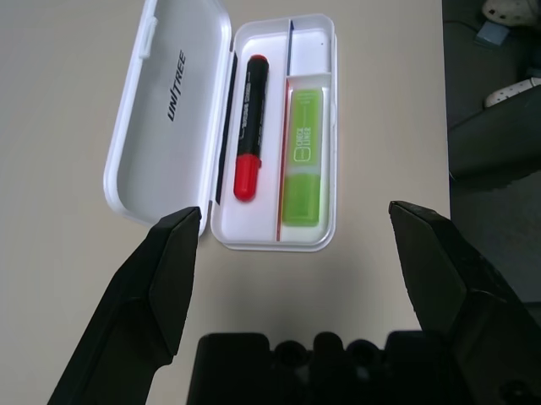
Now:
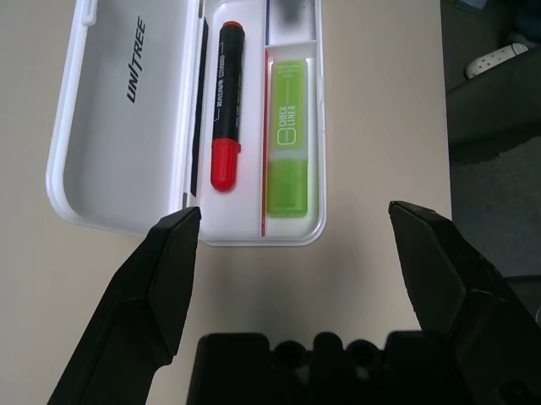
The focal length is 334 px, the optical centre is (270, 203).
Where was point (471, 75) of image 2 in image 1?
[488, 106]
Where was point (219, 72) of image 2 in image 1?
[245, 97]
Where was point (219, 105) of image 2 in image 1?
[244, 125]
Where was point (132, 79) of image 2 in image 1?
[172, 101]
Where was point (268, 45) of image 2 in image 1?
[289, 76]
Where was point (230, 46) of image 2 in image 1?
[255, 76]
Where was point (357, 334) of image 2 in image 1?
[358, 335]
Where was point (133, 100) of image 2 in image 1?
[172, 119]
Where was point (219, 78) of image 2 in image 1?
[245, 103]
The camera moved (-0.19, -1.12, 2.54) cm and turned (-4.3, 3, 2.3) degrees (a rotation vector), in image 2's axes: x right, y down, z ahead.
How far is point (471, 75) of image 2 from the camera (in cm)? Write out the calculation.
Match in image 1: (488, 106)
Lens distortion: small
Corrected for the turn = (488, 106) rotated by (4.3, -3, -2.3) degrees = (465, 73)
Parallax in x = 465 - 471 = -6 px, too small to triangulate
Depth ≈ 99.1 cm
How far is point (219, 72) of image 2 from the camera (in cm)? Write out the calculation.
Match in image 1: (245, 97)
Lens distortion: small
Corrected for the turn = (245, 97) rotated by (4.3, -3, -2.3) degrees = (221, 69)
Parallax in y = 69 - 72 = -3 px, too small to triangulate
Depth ≈ 23.2 cm
